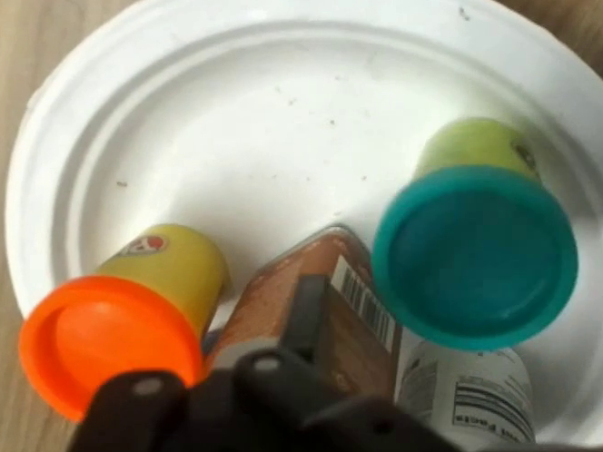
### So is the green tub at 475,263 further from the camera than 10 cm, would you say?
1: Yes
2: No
1

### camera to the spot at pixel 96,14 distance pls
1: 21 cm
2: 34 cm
1

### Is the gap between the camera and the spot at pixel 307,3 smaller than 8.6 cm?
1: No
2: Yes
1

